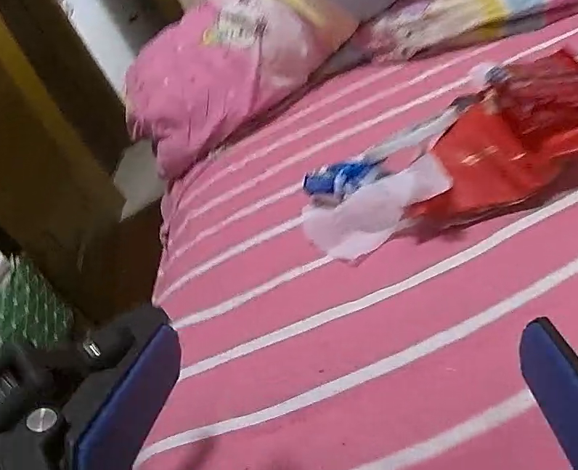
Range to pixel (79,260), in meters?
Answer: 1.451 m
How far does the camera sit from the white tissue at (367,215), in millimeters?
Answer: 349 mm
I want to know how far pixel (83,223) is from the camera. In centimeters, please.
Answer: 161.8 cm
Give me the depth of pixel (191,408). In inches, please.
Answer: 13.5 in
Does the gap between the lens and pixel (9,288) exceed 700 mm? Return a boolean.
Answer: True
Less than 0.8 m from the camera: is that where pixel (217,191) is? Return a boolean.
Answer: True
